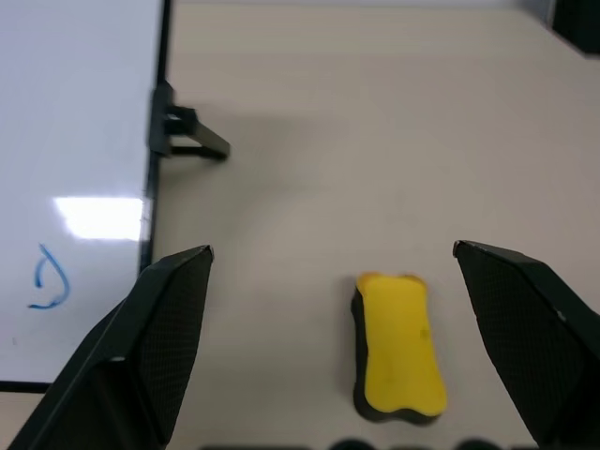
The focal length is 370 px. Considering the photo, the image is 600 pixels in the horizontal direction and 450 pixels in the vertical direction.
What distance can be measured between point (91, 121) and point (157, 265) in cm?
14.9

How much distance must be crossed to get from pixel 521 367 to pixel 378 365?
13.0 cm

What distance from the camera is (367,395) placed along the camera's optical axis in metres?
0.188

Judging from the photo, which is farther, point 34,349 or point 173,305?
point 34,349

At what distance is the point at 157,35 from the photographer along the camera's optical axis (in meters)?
0.197

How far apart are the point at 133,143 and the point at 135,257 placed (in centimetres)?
5.8

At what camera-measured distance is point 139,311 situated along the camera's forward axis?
0.066m

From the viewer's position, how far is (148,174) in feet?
0.611

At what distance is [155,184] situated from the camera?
189 mm

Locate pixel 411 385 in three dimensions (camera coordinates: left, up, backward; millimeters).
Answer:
(-60, -83, -189)

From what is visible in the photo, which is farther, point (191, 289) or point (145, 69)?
point (145, 69)

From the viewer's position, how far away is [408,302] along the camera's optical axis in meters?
0.215

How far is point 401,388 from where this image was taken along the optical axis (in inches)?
7.42

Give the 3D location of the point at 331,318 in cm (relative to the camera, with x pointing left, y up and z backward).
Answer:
(-2.2, -5.6, -22.1)

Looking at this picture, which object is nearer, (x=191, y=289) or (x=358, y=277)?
(x=191, y=289)

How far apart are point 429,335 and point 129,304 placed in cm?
17.9

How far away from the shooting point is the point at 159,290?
71mm

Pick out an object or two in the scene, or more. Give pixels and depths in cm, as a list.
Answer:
- yellow eraser (400, 342): 20.1 cm
